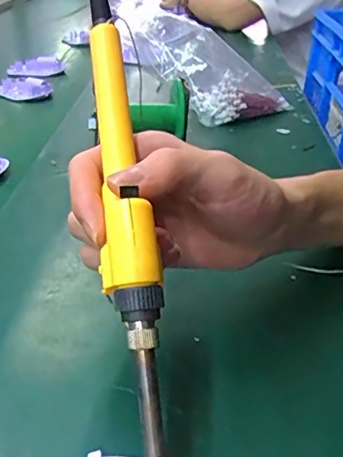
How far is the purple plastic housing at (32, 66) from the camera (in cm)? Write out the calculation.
Edges: (7, 69), (65, 65)
Physical size ≈ 9.5 cm
Size in the image = √((65 - 7)² + (69 - 65)²) = 58 px
Focal length ≈ 510 px
Distance = focal length × physical size / size in the image = 510 × 9.5 / 58 = 83.5 cm
